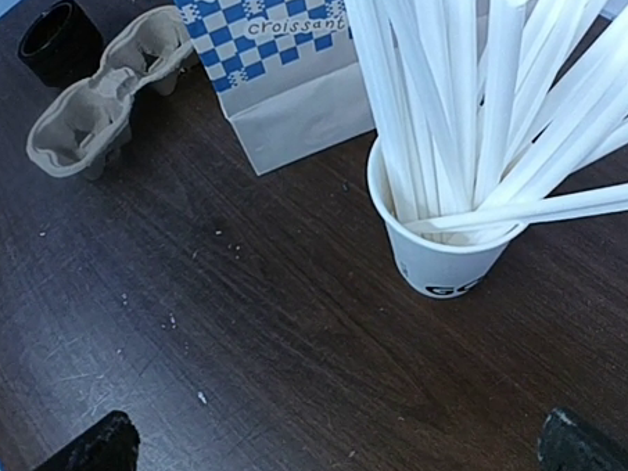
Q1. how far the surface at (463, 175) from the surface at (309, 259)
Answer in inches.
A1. 5.7

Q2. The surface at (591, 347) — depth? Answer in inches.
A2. 10.6

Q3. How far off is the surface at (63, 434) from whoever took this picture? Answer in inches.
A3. 11.9

